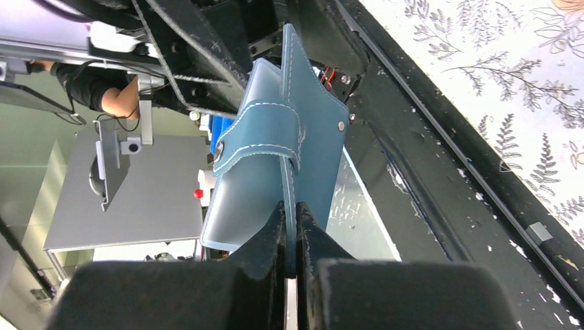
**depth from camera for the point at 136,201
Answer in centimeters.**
approximately 220 cm

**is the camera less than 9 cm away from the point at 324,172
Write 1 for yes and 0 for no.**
0

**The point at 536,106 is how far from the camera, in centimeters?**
approximately 21 cm

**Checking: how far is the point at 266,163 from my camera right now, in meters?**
approximately 0.13 m

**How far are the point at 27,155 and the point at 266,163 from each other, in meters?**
approximately 3.44 m

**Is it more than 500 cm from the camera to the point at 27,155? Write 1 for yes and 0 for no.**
0

